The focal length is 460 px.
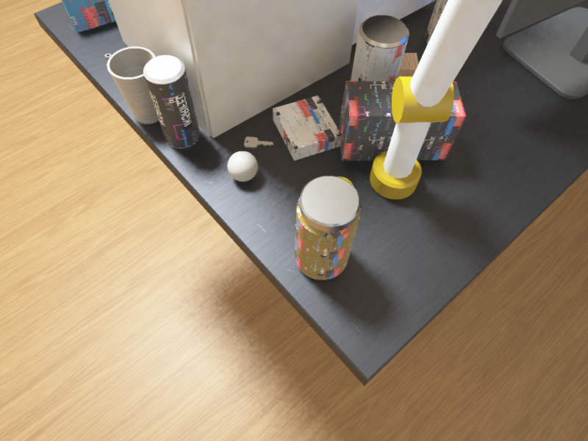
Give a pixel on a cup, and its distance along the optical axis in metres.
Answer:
[136, 86], 0.638 metres

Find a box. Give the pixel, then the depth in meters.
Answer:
(306, 127), 0.681 meters

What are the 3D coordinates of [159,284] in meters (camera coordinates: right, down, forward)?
(-0.460, 0.218, 1.562)

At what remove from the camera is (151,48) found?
2.284 ft

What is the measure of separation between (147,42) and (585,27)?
78.3cm

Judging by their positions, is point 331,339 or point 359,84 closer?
point 331,339

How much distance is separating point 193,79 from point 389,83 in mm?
269

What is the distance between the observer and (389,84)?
2.082ft

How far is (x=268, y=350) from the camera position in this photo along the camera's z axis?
1454 mm

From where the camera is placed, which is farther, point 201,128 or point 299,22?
point 201,128

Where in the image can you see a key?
(255,142)

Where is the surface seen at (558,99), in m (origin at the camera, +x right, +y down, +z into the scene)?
(0.442, -0.202, 0.761)

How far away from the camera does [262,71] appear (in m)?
0.667

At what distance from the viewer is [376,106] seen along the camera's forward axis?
61.2 cm

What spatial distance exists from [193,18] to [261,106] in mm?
212

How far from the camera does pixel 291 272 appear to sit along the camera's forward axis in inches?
23.22

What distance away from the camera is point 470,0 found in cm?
36.5

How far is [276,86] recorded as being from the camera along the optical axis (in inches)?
28.06

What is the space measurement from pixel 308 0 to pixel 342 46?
0.138m

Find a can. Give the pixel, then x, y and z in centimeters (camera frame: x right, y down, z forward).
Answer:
(379, 49), at (12.4, -24.8, 66.2)

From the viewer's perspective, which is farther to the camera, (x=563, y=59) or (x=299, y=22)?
(x=563, y=59)
